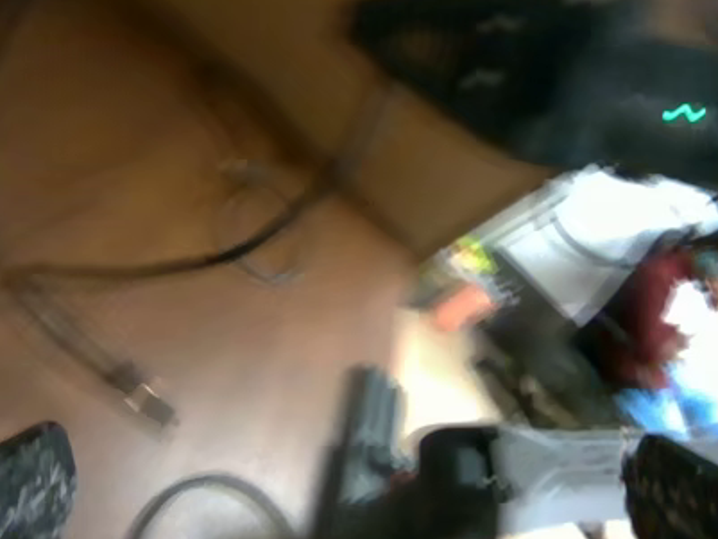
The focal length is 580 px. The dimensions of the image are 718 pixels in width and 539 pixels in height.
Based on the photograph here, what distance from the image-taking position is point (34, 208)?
1.578 feet

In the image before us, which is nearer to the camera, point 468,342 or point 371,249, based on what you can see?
point 371,249

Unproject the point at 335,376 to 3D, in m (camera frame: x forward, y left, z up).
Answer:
(0.631, 0.025, -0.115)

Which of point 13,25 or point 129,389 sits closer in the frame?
point 129,389

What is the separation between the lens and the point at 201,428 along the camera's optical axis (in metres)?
0.47

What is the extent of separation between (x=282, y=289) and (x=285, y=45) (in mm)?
378

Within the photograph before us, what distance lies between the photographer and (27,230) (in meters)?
0.46

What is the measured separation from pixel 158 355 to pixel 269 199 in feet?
1.01

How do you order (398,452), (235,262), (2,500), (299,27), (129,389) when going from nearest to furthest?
1. (2,500)
2. (129,389)
3. (398,452)
4. (235,262)
5. (299,27)

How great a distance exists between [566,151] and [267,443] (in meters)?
0.40

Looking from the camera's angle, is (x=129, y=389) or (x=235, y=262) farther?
(x=235, y=262)

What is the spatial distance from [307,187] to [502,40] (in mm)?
636

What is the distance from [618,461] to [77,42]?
67.6 cm

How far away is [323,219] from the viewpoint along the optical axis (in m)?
0.81

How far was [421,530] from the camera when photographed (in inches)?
16.95

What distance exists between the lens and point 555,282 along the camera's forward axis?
108.20 inches

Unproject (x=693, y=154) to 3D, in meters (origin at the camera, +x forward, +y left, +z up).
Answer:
(0.228, -0.133, 0.046)

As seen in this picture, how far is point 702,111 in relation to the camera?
220 mm

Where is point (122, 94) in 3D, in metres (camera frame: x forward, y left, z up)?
(0.650, 0.266, 0.198)

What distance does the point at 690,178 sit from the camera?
23.8 cm

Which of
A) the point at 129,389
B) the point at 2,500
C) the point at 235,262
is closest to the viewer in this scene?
the point at 2,500

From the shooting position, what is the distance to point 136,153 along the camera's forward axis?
60.9 cm

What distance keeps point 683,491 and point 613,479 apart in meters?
0.36
